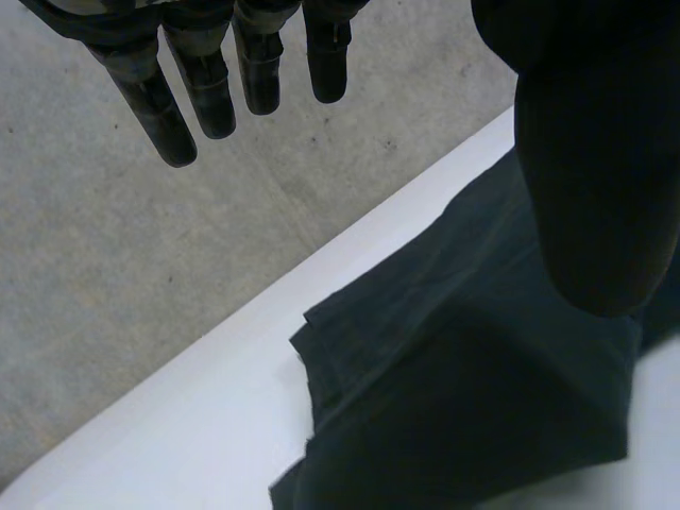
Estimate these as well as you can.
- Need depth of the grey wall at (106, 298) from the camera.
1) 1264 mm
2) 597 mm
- 2)
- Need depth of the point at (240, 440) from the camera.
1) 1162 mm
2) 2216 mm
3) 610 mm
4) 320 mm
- 4)
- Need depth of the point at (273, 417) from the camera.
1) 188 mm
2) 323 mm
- 2)
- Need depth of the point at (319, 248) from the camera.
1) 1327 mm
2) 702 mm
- 2)
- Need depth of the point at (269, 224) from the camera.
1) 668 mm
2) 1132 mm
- 1)
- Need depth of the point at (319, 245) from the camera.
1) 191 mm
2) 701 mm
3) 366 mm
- 2)
